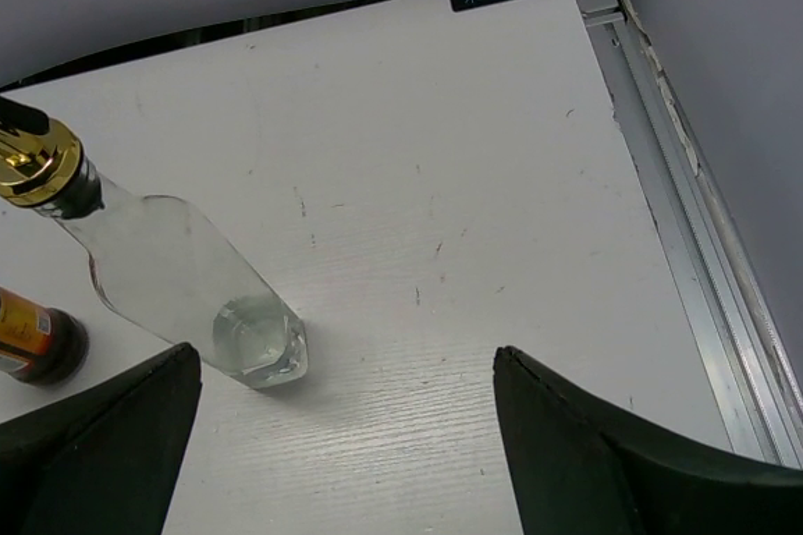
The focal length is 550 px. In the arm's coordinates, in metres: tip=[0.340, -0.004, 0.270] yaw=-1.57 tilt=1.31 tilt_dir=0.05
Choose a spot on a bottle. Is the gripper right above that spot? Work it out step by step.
Bottle: pixel (166, 270)
Going straight down, the gripper lands at: (434, 469)
Gap right in the image ≈ -0.108 m
Gap up in the image ≈ 0.071 m
Image right, in the arm's axes = (cos(yaw), sin(yaw)) = (cos(-1.57), sin(-1.57)) = (0.001, -1.000)
Image up, in the arm's axes = (-sin(yaw), cos(yaw)) = (1.000, 0.001)
Move = gap right × image right + gap up × image up = -0.108 × (0.001, -1.000) + 0.071 × (1.000, 0.001) = (0.071, 0.108) m
Target = tip + move = (0.340, -0.004) + (0.071, 0.108) = (0.411, 0.104) m
Length of the move = √(0.071² + 0.108²) = 0.129 m
Lined up (within 0.02 m)? 0.129 ≥ 0.02, so no
